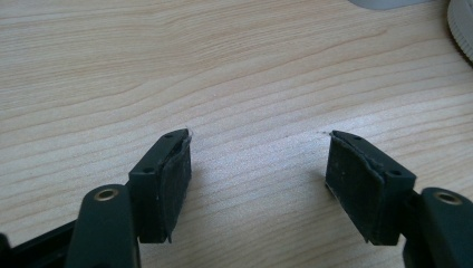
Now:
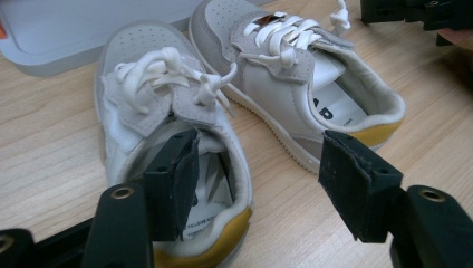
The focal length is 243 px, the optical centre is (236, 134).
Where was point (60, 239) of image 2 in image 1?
on the gripper
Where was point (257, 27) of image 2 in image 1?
out of view
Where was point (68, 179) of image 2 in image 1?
[438, 96]
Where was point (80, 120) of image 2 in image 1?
[427, 47]
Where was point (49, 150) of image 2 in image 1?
[406, 67]
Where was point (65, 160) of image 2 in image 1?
[426, 79]
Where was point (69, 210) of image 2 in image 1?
[453, 125]
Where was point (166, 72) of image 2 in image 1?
out of view
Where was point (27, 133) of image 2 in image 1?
[379, 50]
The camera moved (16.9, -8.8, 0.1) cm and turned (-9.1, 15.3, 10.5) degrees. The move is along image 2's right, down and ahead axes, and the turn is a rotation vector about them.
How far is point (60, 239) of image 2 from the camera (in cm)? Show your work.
Same point in image 1: it moves with the camera, so can't triangulate
Depth by eye ≈ 6.2 cm
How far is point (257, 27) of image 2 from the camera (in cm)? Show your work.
Same point in image 1: out of view, so can't triangulate
Depth by eye ≈ 14.7 cm
